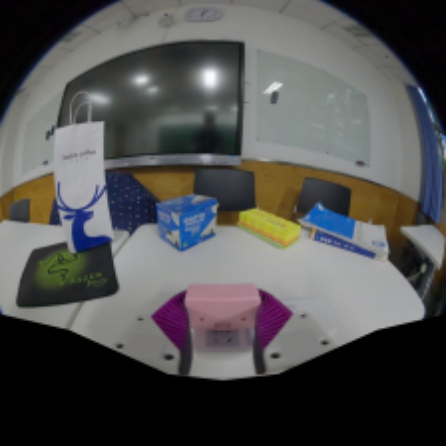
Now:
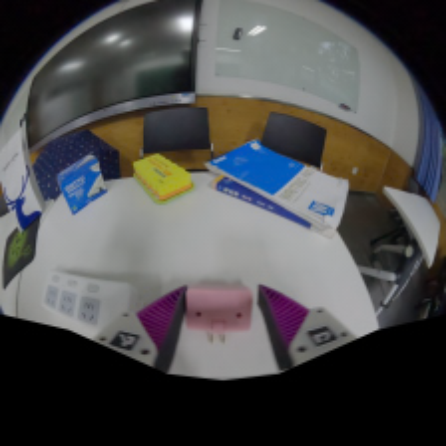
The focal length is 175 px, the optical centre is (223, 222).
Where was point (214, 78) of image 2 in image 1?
[254, 143]
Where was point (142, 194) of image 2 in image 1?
[258, 240]
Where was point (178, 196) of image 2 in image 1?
[291, 243]
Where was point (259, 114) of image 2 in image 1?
[292, 179]
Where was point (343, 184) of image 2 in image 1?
[381, 228]
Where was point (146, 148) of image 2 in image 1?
hidden
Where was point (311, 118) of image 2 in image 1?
[334, 179]
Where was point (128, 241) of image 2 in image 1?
[276, 275]
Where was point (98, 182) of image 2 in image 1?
[212, 223]
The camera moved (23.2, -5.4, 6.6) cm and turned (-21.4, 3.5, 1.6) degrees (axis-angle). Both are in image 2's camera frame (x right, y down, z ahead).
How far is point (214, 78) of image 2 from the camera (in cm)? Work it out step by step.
Same point in image 1: (254, 143)
Lens distortion: too large to triangulate
Depth: about 94.4 cm
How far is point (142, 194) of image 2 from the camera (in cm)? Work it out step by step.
Same point in image 1: (258, 240)
Lens distortion: too large to triangulate
Depth: about 34.3 cm
